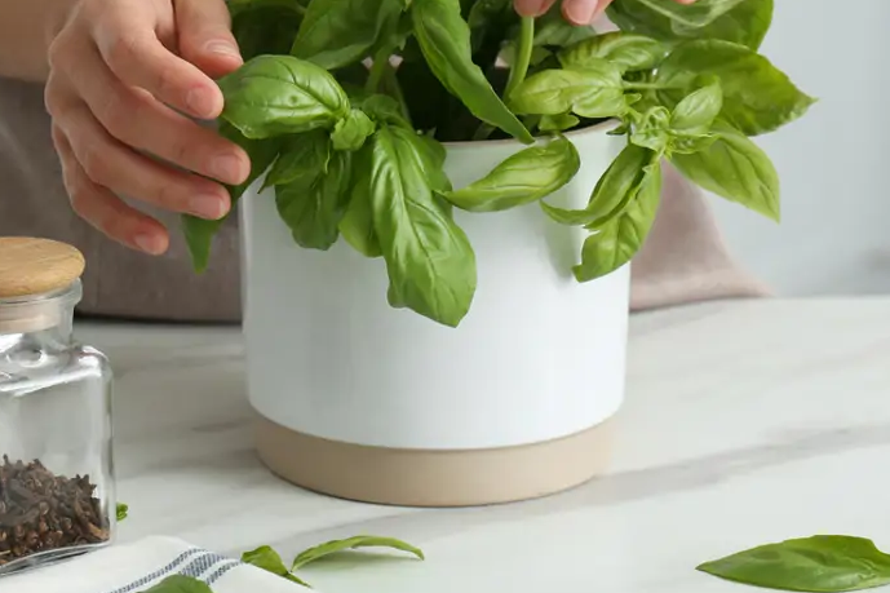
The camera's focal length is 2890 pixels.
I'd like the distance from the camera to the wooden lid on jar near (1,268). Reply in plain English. About 37.8 inches from the camera.
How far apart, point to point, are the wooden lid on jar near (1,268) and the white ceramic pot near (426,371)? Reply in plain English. ~6.2 inches
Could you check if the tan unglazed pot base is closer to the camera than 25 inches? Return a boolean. False
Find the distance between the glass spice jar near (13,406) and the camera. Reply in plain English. 38.6 inches.
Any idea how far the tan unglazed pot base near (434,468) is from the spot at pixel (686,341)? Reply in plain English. Approximately 9.2 inches.
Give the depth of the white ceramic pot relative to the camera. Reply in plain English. Roughly 39.9 inches from the viewpoint.
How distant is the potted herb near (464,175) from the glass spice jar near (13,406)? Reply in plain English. Somewhere around 6.8 inches.
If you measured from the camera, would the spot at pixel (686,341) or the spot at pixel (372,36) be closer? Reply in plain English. the spot at pixel (372,36)
